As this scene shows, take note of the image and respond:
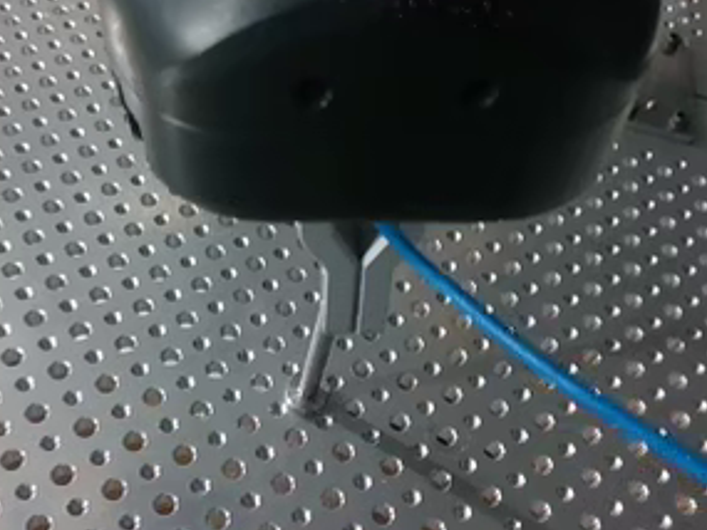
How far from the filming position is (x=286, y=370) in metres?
0.323

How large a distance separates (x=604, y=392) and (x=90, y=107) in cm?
29.2

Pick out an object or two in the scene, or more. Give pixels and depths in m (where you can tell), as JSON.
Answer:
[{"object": "perforated table", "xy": [13, 330], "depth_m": 0.308}, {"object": "upright post", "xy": [316, 372], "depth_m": 0.293}, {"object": "blue cable", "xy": [559, 372]}]

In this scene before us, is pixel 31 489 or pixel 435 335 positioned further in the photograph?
pixel 435 335

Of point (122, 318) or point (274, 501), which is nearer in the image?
point (274, 501)

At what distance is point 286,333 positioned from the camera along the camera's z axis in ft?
1.088

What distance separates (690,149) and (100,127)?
1.100ft

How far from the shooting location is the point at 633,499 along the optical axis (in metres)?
0.314

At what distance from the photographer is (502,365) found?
0.343 m

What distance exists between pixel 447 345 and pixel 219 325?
103 mm

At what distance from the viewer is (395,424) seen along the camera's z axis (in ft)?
1.048

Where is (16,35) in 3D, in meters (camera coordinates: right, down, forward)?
(-0.191, -0.130, 0.418)

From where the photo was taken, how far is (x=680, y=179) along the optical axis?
0.439 m

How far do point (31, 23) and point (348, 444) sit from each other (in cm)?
30.4

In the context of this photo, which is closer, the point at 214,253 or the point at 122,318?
the point at 122,318

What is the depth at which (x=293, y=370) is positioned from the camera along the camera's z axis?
1.058 feet

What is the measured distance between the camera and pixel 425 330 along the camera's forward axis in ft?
1.133

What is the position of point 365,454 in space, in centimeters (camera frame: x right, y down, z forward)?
(0.5, 7.7, 30.4)
